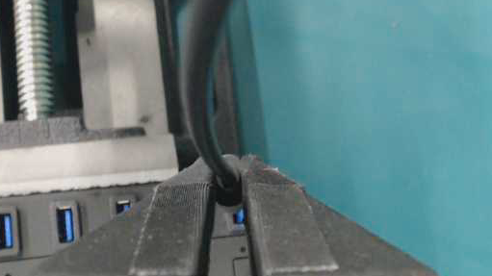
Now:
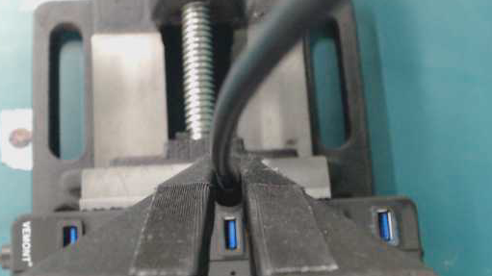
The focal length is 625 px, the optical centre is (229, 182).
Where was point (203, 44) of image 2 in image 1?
[37, 13]
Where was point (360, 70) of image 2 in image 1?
[227, 38]
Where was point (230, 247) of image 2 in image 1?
[65, 240]
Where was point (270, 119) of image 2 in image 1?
[120, 95]
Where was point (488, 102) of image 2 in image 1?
[367, 67]
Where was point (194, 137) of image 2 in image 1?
[28, 118]
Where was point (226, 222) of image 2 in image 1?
[61, 212]
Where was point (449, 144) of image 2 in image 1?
[326, 114]
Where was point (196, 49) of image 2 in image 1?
[29, 18]
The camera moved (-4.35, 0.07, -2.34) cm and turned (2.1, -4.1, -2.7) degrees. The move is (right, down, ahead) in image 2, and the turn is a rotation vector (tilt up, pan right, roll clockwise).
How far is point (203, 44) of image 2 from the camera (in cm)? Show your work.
Match in image 1: (37, 13)
Lens distortion: small
With the camera's turn undone = (37, 13) rotated by (-2.1, 4.1, 2.7) degrees = (94, 33)
Shift in x = 94 - 203 = -109 px
Pixels from centre = 94 - 229 = -135 px
Depth = (focal length * move right - pixels from centre * move ahead) / shift = (625 * (-4.35) - (-135) * (-2.34)) / (-109) = (-2718.75 - 315.9) / (-109) = -3034.65 / (-109) = 27.8 cm
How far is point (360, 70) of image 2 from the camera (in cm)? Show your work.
Match in image 1: (227, 38)
Lens distortion: small
With the camera's turn undone = (227, 38) rotated by (-2.1, 4.1, 2.7) degrees = (278, 63)
Shift in x = 278 - 360 = -82 px
Pixels from centre = 278 - 229 = 49 px
Depth = (focal length * move right - pixels from centre * move ahead) / shift = (625 * (-4.35) - 49 * (-2.34)) / (-82) = (-2718.75 - (-114.66)) / (-82) = -2604.09 / (-82) = 31.8 cm
